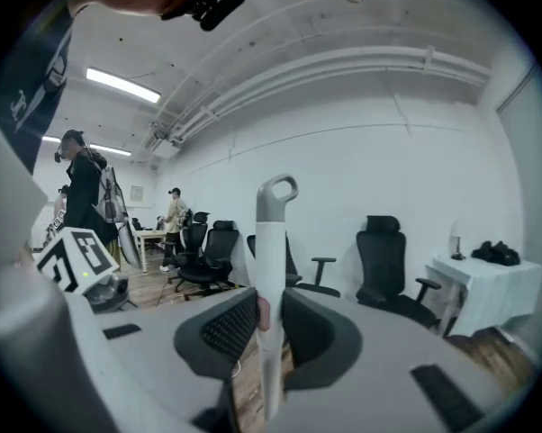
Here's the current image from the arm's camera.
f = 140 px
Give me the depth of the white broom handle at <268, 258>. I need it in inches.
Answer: 3.8 inches
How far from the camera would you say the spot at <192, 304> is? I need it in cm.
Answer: 6.8 centimeters
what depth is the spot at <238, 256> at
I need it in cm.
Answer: 191.1 centimeters
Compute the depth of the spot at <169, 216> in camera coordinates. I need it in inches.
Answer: 92.4 inches
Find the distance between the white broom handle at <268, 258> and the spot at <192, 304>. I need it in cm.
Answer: 6.0 centimeters
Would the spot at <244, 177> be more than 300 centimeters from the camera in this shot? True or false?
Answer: False
